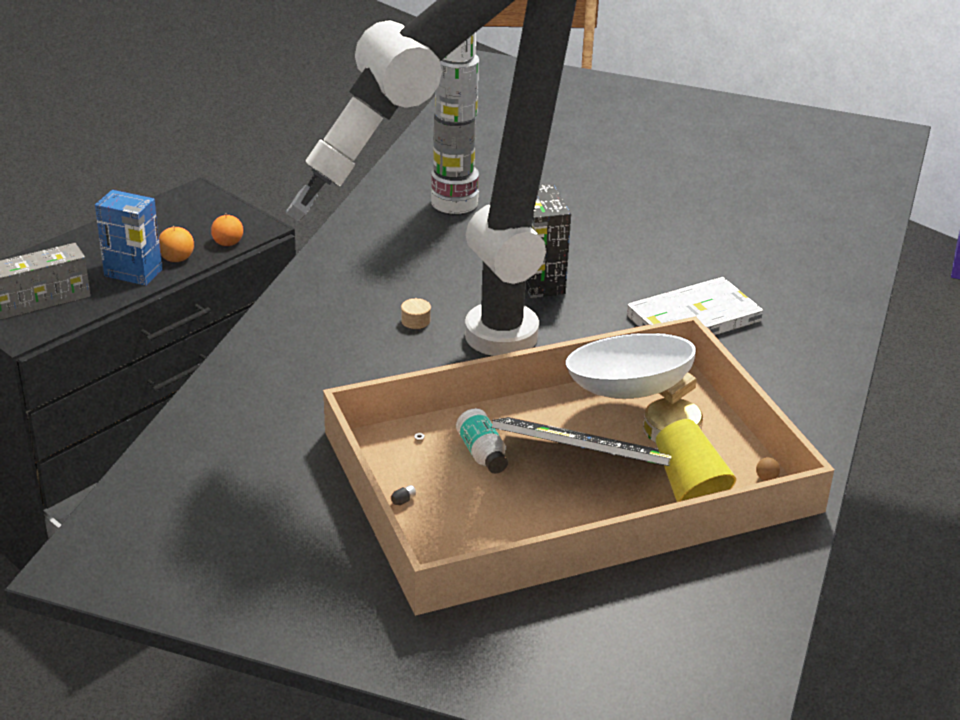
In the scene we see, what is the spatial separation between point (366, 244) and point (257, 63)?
2.909 m

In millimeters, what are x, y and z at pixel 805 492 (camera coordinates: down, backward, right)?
(180, -2081, 441)

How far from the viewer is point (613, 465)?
86.07 inches

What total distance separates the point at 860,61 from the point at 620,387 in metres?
2.692

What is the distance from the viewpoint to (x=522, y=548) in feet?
6.359

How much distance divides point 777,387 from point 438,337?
53.6 centimetres

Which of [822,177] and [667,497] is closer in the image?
[667,497]

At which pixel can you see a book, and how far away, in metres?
(581, 440), 2.055 metres

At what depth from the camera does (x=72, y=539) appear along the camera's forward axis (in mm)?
2033

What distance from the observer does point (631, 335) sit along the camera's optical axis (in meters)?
2.308

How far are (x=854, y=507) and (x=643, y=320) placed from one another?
4.141 ft

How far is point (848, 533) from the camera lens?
3433 mm

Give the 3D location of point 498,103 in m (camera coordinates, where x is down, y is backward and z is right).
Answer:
(-0.526, -3.149, 0.038)

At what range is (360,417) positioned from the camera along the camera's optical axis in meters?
2.234

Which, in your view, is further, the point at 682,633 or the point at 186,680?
the point at 186,680

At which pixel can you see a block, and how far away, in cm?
[298, 207], 211.6 cm

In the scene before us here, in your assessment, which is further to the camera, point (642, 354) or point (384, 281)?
point (384, 281)

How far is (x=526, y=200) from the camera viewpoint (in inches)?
89.74

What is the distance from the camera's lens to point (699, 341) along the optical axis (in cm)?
236.5
